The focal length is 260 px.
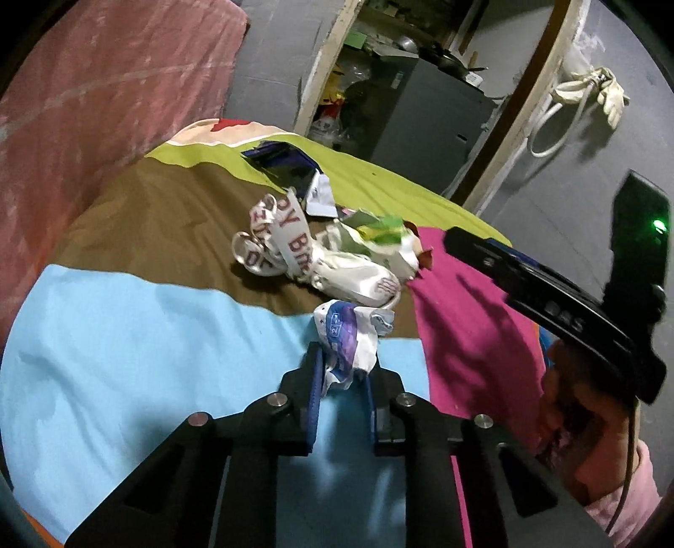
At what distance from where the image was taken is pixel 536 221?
0.723 meters

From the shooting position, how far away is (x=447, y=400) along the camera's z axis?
13.3 cm

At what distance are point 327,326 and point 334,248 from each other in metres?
0.052

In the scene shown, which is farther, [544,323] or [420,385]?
[420,385]

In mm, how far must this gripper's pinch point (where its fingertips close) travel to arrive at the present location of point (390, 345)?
34

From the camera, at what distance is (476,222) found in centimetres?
31.8

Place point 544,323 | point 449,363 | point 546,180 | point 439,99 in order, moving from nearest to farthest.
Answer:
point 544,323 → point 449,363 → point 546,180 → point 439,99

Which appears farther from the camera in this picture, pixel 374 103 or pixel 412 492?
pixel 374 103

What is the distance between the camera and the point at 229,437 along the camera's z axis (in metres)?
0.064

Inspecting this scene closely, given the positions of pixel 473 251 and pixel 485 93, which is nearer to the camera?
pixel 473 251

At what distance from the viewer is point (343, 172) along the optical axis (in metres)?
0.298

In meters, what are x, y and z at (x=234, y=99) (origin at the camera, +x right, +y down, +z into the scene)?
(-0.285, -0.504, 0.529)

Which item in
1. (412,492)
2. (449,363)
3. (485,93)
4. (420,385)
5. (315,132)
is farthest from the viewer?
(315,132)

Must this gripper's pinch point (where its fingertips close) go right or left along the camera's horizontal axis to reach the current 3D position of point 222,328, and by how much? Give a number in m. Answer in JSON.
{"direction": "left", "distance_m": 0.055}

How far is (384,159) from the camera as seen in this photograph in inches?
42.73

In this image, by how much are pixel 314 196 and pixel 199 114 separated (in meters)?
0.376

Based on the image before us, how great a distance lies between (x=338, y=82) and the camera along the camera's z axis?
1287 mm

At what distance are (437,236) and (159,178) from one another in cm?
27.9

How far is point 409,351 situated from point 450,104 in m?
1.228

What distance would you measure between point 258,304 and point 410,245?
0.314ft

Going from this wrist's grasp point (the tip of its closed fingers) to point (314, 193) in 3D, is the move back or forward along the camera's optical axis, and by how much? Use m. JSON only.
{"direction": "forward", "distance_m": 0.063}

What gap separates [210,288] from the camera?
124mm

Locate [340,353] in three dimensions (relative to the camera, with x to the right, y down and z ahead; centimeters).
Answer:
(0.1, 2.9, 10.5)

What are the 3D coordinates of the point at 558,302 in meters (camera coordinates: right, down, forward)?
(0.097, 0.008, 0.083)

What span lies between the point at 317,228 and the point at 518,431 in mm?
225

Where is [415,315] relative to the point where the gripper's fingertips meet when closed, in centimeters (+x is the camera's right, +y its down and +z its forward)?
(5.3, -1.3, 4.1)

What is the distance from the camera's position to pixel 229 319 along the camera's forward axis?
0.387ft
